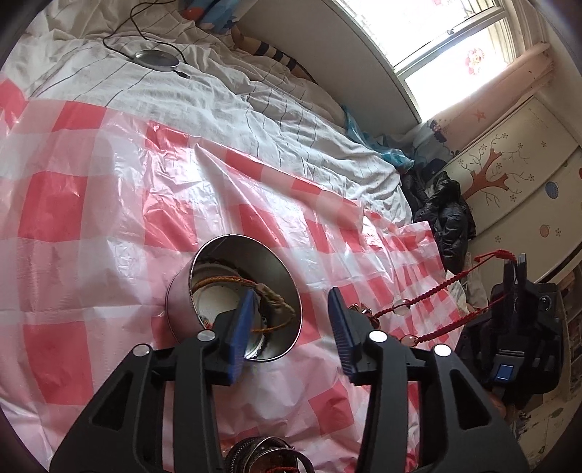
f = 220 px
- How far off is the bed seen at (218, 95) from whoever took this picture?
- Maybe 37.4 cm.
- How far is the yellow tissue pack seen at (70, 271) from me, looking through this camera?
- I'd need a view that shows the yellow tissue pack, and this one doesn't.
